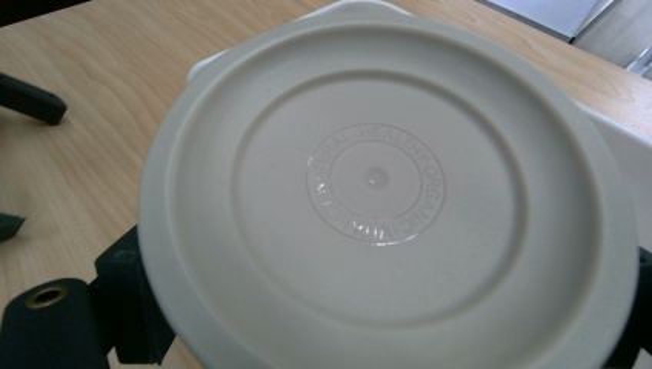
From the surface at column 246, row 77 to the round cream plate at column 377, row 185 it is 4 centimetres.
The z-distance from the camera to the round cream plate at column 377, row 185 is 8 centimetres.
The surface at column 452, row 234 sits 7 centimetres from the camera.
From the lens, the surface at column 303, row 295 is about 7 centimetres away.
